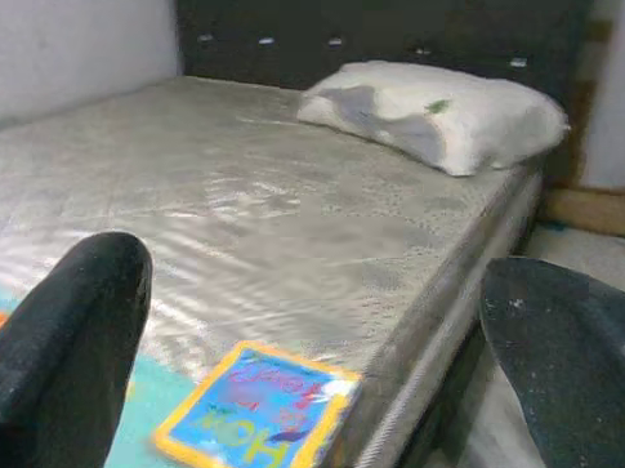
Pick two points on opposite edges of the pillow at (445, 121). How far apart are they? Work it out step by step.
Real size ≈ 62.2 cm
Endpoints: (302, 95), (558, 142)
Size in the image = √((558 - 302)² + (142 - 95)²) = 260 px
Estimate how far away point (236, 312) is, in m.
0.70
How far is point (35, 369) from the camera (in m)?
0.06
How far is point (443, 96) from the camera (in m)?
1.14
